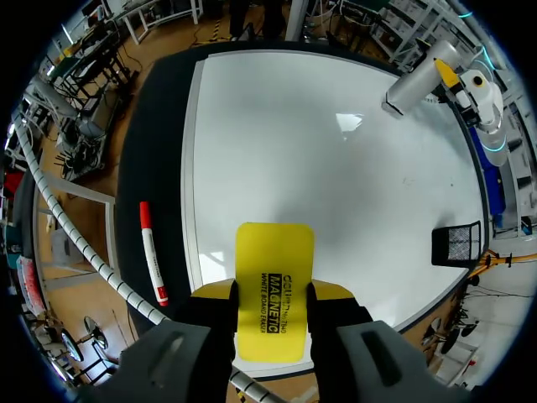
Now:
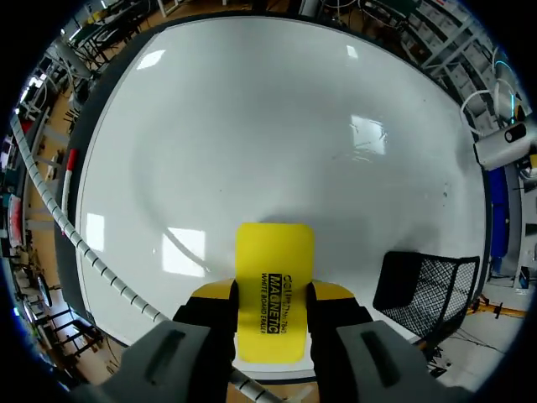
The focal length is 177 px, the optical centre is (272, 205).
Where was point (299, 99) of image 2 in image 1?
[378, 145]
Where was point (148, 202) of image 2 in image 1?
hidden
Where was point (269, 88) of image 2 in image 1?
[361, 138]
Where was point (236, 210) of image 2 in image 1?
[372, 228]
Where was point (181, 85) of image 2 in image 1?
[293, 131]
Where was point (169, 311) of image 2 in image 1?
hidden
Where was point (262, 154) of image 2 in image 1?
[375, 189]
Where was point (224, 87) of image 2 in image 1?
[333, 138]
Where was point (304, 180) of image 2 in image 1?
[395, 201]
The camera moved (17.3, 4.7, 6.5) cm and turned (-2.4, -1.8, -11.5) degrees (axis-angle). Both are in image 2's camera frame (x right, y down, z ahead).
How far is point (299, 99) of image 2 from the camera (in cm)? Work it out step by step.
Same point in image 1: (378, 145)
Lens distortion: too large to triangulate
Estimated depth ≈ 17.3 cm
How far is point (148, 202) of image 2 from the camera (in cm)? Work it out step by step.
Same point in image 1: hidden, so can't triangulate
Estimated depth ≈ 14.7 cm
